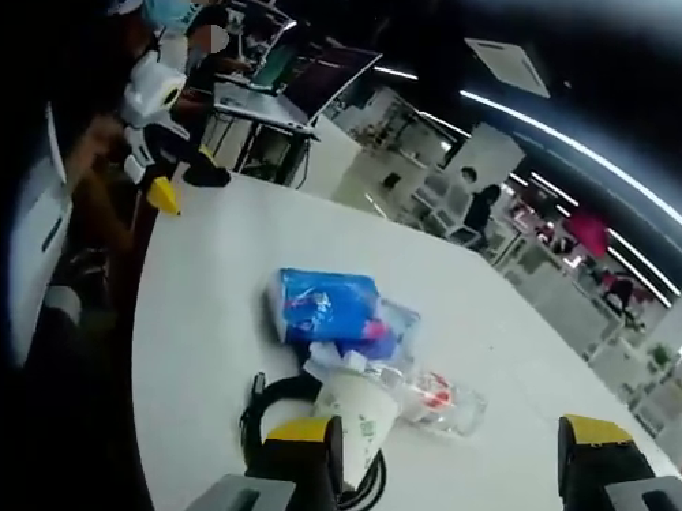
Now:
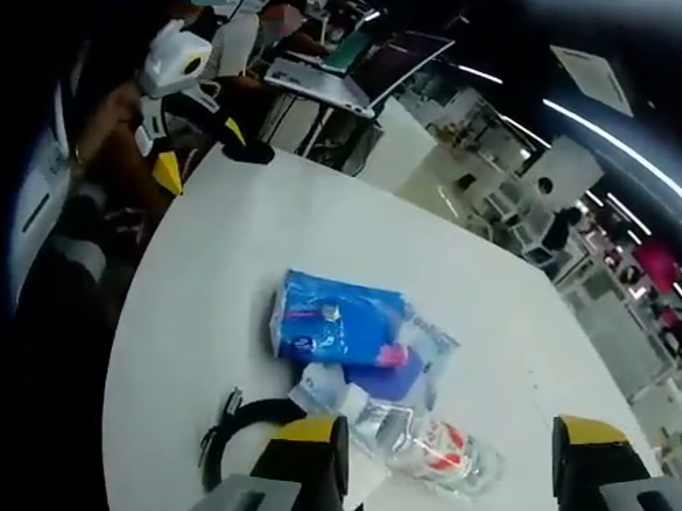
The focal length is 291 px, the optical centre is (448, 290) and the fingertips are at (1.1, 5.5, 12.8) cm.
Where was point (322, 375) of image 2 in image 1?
[323, 351]
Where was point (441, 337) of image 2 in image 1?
[407, 313]
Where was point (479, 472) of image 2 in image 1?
[466, 412]
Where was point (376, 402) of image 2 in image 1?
[372, 364]
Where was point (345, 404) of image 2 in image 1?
[349, 369]
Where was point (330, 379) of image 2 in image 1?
[329, 355]
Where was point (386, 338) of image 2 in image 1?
[367, 315]
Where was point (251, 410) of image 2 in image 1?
[274, 389]
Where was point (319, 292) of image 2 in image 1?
[309, 282]
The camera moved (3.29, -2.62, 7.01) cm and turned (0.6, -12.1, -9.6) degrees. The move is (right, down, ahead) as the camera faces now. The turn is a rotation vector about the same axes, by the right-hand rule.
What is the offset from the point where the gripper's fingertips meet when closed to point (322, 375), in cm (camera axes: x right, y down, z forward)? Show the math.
Same point in image 1: (323, 351)
Lens distortion: large, but it mostly cancels out here
Corrected for the turn = (323, 351) rotated by (-0.6, 12.1, 9.6) degrees = (382, 335)
Disparity in x = 382 - 322 = 60 px
Pixels from centre = 382 - 448 = -66 px
Depth = (focal length × move right - pixels from centre × move ahead) / disparity = (291 × 3.29 - (-66) × 7.01) / 60 = (957.39 - (-462.66)) / 60 = 1420.05 / 60 = 23.7 cm
Right of the camera ≈ -11.3 cm
Down from the camera ≈ 7.7 cm
From the fingertips = (right, down, depth) - fingertips = (-11.3, 7.7, 23.7) - (1.1, 5.5, 12.8) = (-12.4, 2.2, 10.9) cm
Between the fingers? no
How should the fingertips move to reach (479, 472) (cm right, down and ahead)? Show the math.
Same point in image 1: (466, 412)
Lens distortion: too large to triangulate
Estimated depth ≈ 23.3 cm
Right of the camera ≈ 2.9 cm
Down from the camera ≈ 17.0 cm
From the fingertips = (right, down, depth) - fingertips = (2.9, 17.0, 23.3) - (1.1, 5.5, 12.8) = (1.8, 11.5, 10.5) cm
Between the fingers? no
